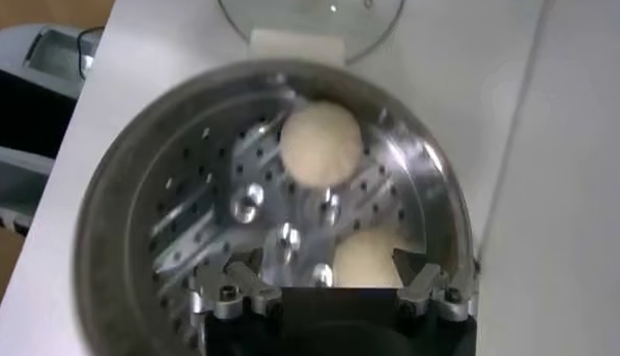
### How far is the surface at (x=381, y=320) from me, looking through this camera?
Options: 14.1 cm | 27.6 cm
14.1 cm

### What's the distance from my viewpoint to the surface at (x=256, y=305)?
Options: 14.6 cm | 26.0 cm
14.6 cm

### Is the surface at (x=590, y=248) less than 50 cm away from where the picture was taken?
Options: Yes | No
Yes

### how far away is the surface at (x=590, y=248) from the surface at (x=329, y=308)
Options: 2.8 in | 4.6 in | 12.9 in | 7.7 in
12.9 in

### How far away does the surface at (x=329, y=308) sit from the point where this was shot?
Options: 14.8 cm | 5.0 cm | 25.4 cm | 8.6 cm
14.8 cm

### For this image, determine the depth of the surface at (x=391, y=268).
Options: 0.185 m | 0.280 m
0.280 m

